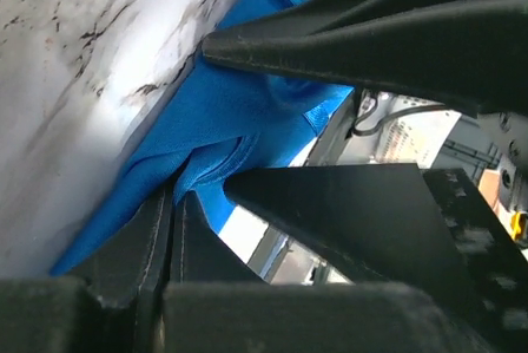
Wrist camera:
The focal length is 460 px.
How far are the pincers' tips from the cloth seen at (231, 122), in cm? Answer in JSON.
Answer:
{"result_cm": 3.2}
